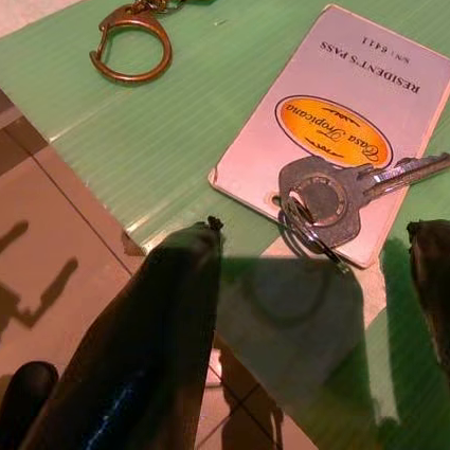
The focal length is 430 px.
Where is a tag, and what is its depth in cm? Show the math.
Position in the image: (359, 95)
Edges: (274, 83), (392, 165)
Apparent size = √((392 - 274)² + (165 - 83)²) = 144 px
Real size ≈ 4.5 cm
Distance from the camera = focal length × real size / apparent size = 430 × 4.5 / 144 = 13.4 cm
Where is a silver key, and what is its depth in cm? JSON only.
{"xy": [330, 195], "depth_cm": 12.0}
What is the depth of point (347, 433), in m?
0.100
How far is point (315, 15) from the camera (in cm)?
15.2
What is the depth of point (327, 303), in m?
0.112
